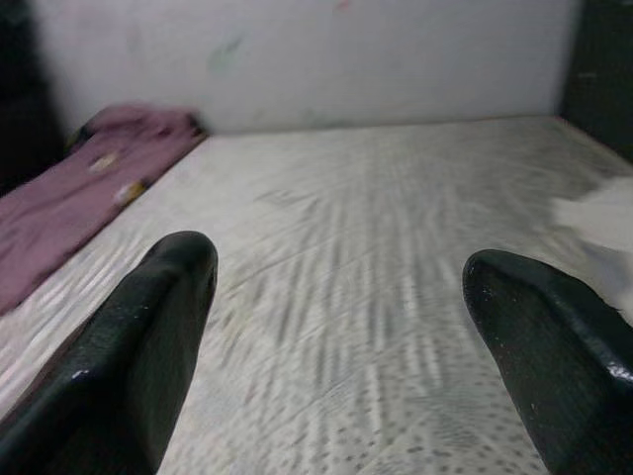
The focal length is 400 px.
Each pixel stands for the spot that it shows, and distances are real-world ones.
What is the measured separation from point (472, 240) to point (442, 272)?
0.12 meters

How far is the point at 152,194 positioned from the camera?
3.678 feet

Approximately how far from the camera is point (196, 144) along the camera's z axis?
1.42 m

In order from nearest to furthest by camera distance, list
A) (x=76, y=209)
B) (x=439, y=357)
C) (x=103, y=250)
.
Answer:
(x=439, y=357) < (x=103, y=250) < (x=76, y=209)

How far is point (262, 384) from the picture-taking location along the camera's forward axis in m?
0.54

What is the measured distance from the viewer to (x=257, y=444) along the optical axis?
0.47m

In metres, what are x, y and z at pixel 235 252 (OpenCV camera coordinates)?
(-0.172, 0.035, 0.823)

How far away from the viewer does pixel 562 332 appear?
2.65 inches

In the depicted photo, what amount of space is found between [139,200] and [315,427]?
0.85 metres

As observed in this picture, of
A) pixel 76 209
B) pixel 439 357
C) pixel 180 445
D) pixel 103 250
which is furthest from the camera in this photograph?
pixel 76 209

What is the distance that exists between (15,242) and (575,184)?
1308mm

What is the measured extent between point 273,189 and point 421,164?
414 millimetres

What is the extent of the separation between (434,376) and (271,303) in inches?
11.32

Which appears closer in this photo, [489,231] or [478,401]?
[478,401]

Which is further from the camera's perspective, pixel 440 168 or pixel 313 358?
pixel 440 168

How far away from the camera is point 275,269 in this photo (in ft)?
2.49

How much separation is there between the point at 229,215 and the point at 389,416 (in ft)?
2.06

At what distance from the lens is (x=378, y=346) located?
57.5cm

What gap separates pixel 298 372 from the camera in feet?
1.81

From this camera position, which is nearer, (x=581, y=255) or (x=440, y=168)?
(x=581, y=255)

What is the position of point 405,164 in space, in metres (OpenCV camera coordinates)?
(0.238, -0.198, 1.121)

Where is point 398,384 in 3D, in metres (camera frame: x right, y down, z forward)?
(0.101, 0.192, 0.519)

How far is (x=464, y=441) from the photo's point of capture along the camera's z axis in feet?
1.47
